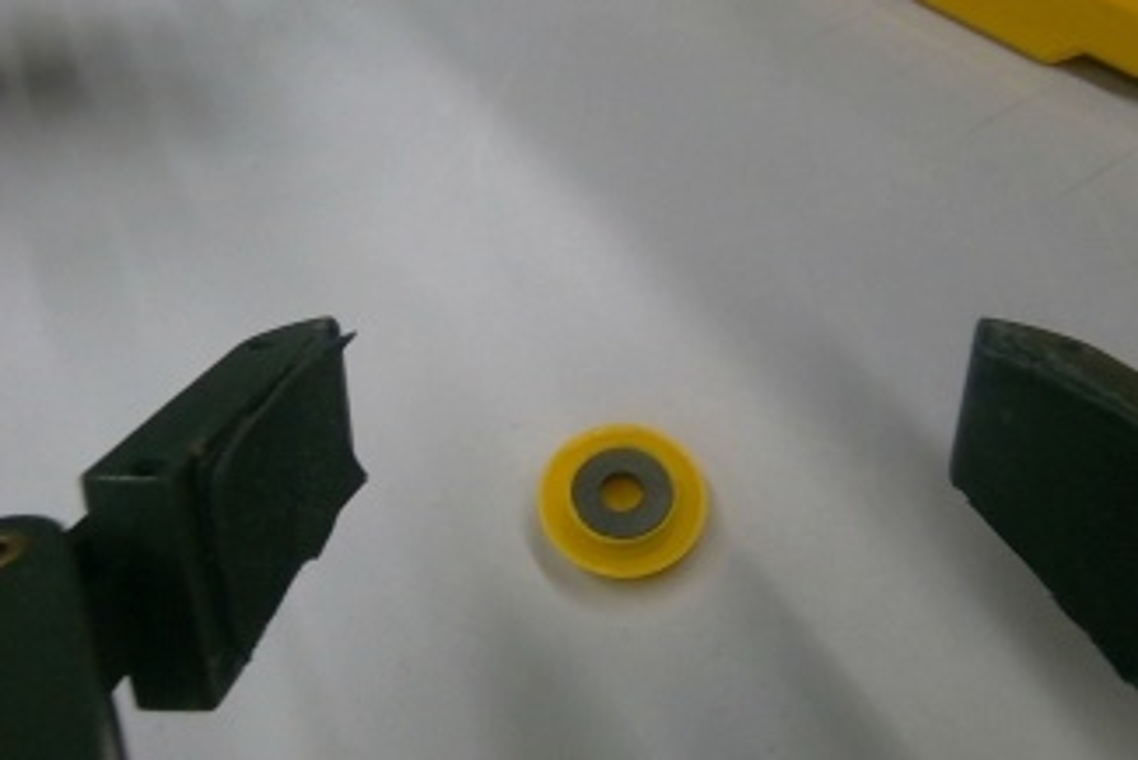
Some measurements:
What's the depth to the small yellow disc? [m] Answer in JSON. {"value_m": 0.14}
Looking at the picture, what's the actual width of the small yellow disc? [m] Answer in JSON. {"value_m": 0.03}
